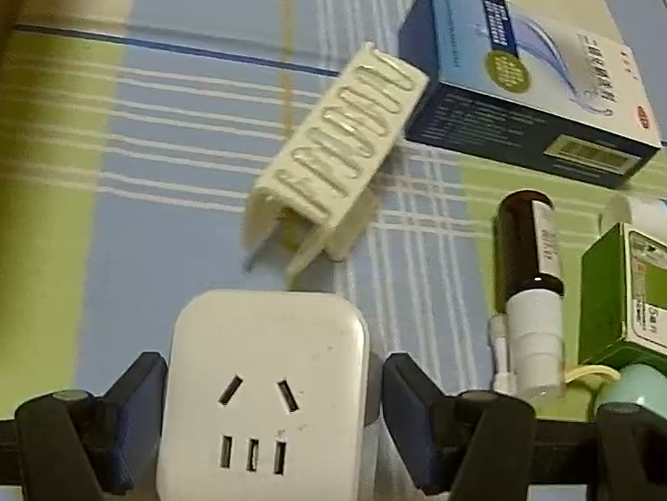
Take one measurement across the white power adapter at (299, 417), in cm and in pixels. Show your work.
Physical size ≈ 4.6 cm
Edges: (165, 401), (378, 427)
Size in the image = sqrt((378 - 165)^2 + (427 - 401)^2) = 215 px
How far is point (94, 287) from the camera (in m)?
0.20
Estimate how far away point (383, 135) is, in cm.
21.5
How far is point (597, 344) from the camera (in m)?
0.23
